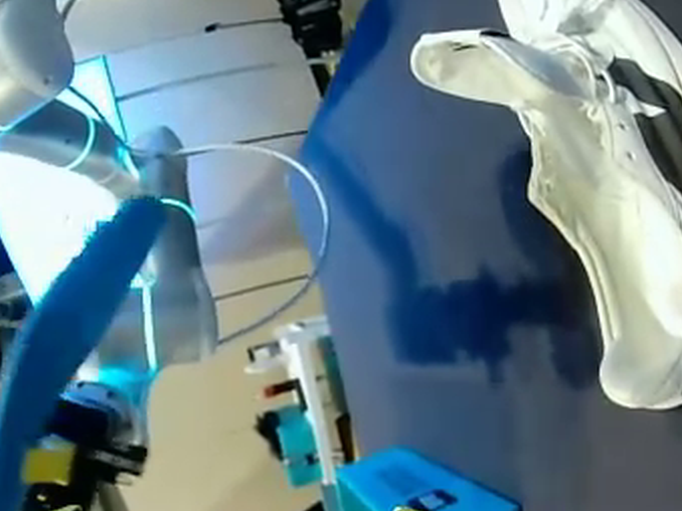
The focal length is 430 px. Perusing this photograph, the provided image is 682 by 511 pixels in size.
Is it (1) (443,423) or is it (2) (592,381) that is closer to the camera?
(2) (592,381)

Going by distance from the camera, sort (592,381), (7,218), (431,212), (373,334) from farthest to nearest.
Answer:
(7,218) > (373,334) > (431,212) > (592,381)

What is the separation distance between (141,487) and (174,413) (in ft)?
1.92

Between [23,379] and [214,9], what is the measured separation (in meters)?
2.86

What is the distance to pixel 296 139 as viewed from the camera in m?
2.40

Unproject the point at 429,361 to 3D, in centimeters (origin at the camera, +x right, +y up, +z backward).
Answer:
(13.2, -14.6, -59.8)

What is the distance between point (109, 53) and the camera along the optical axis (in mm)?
2163

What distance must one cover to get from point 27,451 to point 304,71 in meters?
2.59

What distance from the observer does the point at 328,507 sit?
1.39 meters

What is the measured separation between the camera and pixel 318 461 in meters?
1.82

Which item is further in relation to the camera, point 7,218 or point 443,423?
point 7,218

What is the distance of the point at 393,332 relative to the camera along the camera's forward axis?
70.5 cm

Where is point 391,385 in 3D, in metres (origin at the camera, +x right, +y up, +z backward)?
(0.096, -0.229, -0.746)

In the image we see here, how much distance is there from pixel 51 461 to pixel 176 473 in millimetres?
2479

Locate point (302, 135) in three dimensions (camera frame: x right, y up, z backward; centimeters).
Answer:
(-19.3, 70.0, -241.6)

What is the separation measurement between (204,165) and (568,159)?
2201 mm

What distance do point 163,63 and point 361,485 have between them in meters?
2.46

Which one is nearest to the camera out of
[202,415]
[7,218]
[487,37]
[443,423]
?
[487,37]

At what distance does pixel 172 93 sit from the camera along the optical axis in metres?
2.21

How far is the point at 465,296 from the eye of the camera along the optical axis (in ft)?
1.60

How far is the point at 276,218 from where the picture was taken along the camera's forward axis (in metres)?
2.35

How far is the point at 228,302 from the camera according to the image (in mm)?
2269

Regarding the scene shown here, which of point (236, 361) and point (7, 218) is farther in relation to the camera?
point (236, 361)
